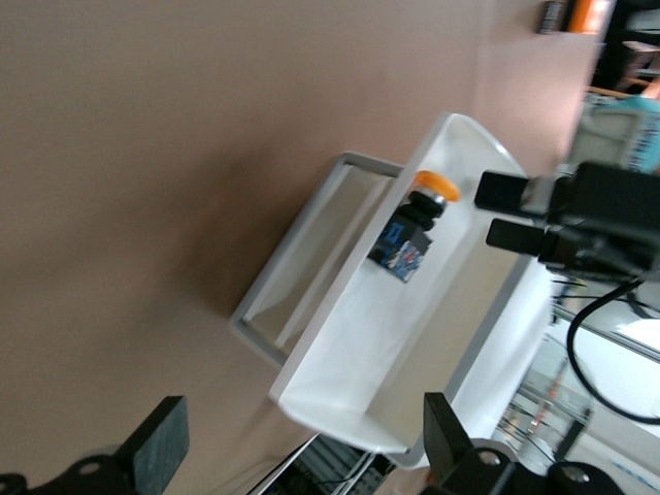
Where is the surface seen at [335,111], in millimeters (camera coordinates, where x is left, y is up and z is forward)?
(-3, 182, 518)

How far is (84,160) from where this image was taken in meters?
0.330

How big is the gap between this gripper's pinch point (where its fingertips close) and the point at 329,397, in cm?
21.2

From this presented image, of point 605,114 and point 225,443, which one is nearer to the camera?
point 225,443

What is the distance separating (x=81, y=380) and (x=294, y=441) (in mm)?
490

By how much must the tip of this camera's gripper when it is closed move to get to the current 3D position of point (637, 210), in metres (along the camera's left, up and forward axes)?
(-0.178, 0.085, 0.053)

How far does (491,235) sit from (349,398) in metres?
0.200

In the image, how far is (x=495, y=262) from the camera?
413 millimetres

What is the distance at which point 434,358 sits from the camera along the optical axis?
399 mm

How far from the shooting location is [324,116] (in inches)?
19.93

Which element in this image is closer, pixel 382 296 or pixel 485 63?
pixel 382 296

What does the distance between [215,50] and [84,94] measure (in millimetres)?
124

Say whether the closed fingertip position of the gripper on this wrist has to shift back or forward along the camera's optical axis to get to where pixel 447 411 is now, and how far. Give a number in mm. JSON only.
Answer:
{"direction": "back", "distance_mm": 34}

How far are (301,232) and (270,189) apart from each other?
74mm

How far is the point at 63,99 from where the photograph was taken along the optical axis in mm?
303

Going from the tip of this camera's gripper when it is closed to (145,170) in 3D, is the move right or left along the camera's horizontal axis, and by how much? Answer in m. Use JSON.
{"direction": "left", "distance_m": 0.164}

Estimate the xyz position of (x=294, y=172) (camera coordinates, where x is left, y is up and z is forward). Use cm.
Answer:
(4.9, 10.1, 50.7)

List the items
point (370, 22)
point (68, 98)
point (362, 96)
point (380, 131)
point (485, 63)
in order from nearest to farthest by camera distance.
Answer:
1. point (68, 98)
2. point (370, 22)
3. point (362, 96)
4. point (380, 131)
5. point (485, 63)

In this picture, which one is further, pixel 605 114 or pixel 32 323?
pixel 605 114

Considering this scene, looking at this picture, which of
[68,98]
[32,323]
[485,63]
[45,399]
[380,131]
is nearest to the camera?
[68,98]

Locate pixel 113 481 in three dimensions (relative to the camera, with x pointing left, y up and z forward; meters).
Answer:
(0.054, -0.057, 0.098)

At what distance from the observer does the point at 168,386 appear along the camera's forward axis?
493 millimetres

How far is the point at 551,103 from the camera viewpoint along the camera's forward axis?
43.91 inches

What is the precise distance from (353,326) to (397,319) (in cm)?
6.4

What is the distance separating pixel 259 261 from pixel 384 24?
35.0 cm

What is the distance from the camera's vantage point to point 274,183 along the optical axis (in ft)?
1.611

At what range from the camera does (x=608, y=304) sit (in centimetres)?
30.3
